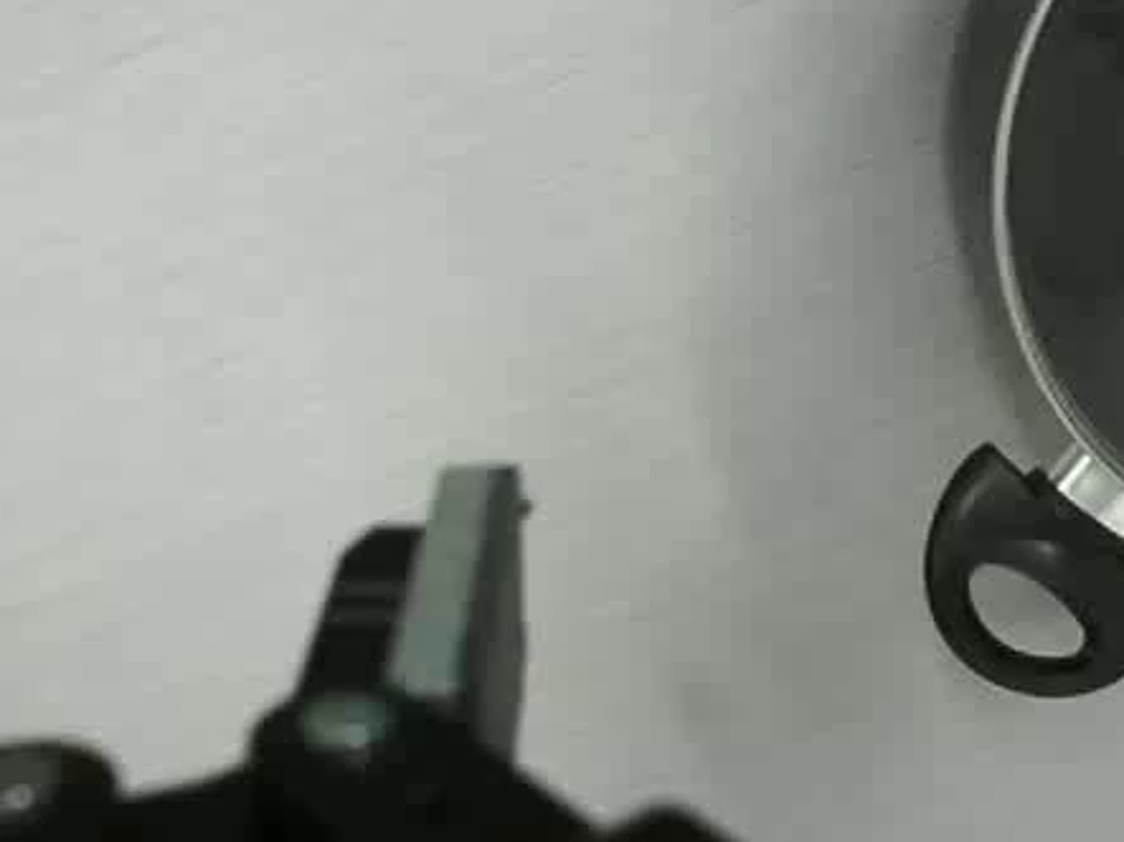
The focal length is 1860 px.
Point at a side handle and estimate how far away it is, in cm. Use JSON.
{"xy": [1003, 523], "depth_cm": 55.6}
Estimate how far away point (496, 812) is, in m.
0.107
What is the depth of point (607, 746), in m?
0.718
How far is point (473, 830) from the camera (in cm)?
10.6
